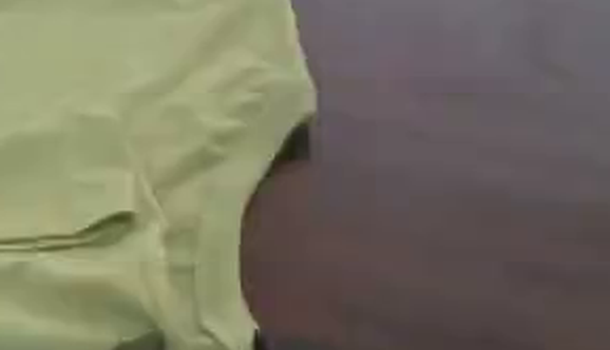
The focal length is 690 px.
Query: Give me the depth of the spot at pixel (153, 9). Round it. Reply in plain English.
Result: About 40 centimetres.
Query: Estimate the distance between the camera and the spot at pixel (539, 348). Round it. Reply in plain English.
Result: It's 27 centimetres away.
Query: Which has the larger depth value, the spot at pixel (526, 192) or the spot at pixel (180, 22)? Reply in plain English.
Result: It's the spot at pixel (180, 22).
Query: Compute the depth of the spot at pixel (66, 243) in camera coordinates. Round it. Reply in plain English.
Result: I'd estimate 27 centimetres.
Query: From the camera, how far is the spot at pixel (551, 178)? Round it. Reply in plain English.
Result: I'd estimate 33 centimetres.
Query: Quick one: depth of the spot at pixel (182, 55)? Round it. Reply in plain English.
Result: I'd estimate 36 centimetres.
